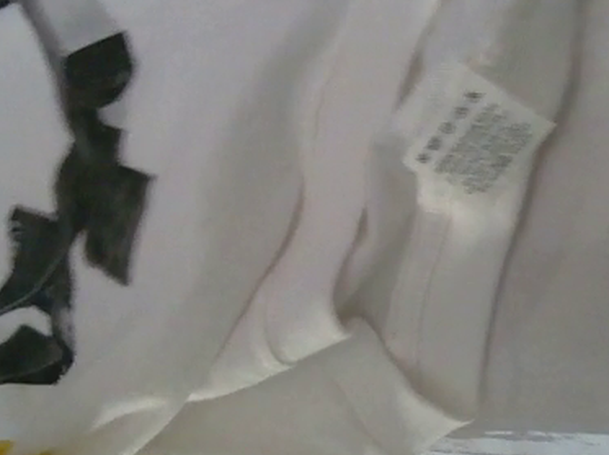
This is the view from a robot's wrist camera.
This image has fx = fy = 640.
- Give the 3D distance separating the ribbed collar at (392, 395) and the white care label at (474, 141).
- 7.9 centimeters
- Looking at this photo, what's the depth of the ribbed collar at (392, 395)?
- 19.0 centimeters
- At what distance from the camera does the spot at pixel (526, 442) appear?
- 17.0 centimeters
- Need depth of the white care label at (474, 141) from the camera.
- 17.1 centimeters
